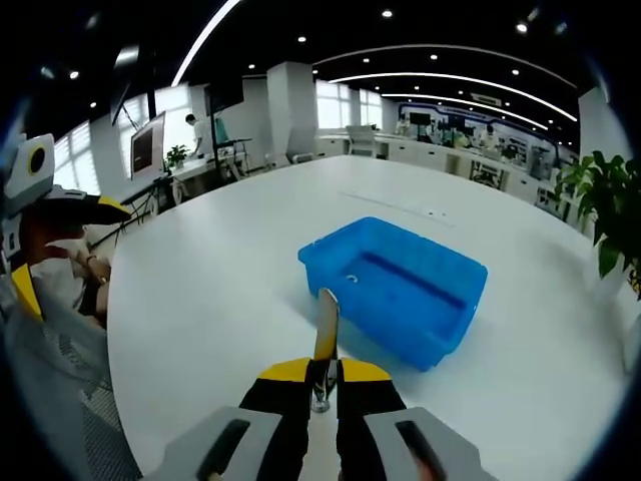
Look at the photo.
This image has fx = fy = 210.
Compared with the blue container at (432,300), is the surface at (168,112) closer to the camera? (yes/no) no
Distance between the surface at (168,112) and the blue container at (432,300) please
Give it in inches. 179.3 in
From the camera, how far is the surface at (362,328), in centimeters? 18.8 cm
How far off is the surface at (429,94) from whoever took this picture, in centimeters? 378.3 cm
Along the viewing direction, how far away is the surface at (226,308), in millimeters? 218 mm
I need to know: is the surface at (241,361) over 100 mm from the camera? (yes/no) yes
